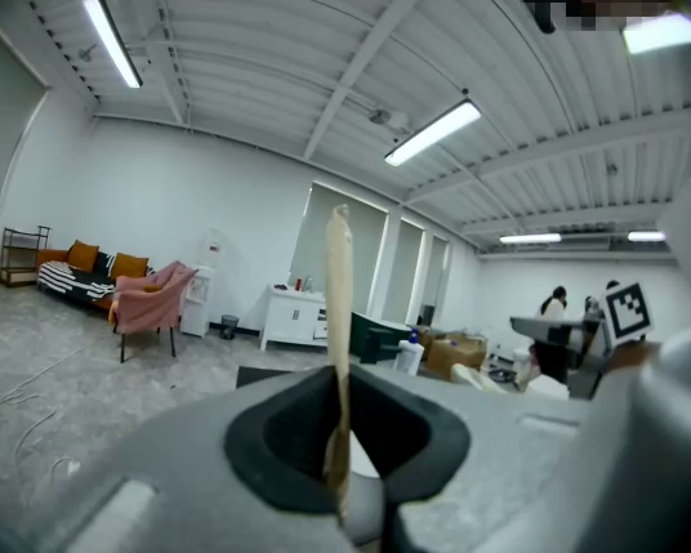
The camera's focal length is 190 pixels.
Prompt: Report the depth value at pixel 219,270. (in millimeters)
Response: 2256 millimeters

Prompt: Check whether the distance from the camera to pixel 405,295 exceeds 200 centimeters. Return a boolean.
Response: true

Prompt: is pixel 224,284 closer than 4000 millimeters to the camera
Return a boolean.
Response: true

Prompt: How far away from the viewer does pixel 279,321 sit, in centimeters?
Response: 220.0 centimeters

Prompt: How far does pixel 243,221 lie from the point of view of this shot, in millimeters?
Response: 2353 millimeters

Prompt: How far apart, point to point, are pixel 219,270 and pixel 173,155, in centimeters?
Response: 177.6 centimeters

